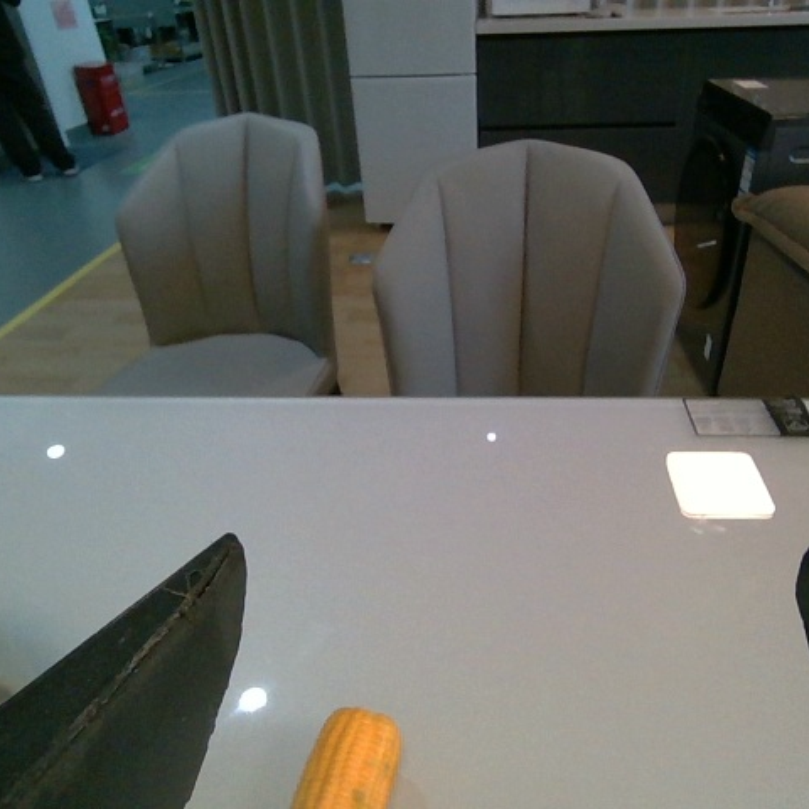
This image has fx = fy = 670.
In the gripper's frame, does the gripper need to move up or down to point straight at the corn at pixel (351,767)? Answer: down
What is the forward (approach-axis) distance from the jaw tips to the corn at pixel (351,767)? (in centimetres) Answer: 14.1 centimetres
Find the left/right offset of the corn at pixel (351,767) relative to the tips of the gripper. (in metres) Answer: 0.070 metres to the left
